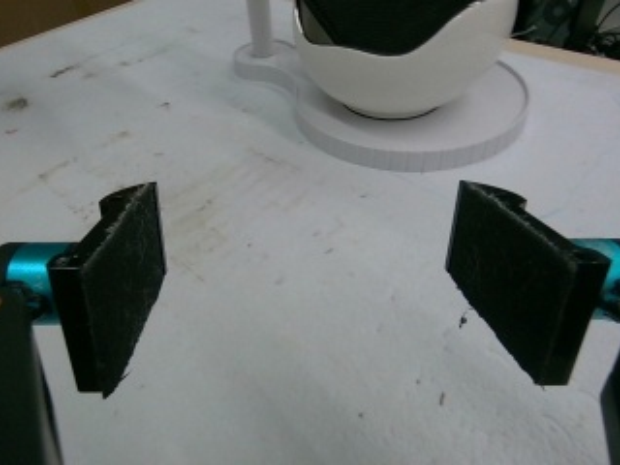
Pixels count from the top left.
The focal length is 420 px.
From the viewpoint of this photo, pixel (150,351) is 18.8 centimetres away.
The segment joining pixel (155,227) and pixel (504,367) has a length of 14.8 centimetres.
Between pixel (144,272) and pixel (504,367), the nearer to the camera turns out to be pixel (144,272).
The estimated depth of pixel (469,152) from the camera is 26.9 centimetres.
